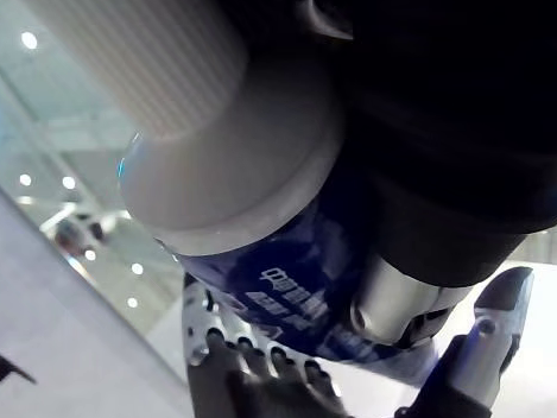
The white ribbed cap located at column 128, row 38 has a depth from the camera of 54 mm.
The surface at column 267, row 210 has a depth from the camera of 61 mm.
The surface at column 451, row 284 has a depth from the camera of 72 mm.
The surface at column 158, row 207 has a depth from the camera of 67 mm.
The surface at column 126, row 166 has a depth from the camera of 72 mm.
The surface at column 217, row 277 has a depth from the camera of 71 mm.
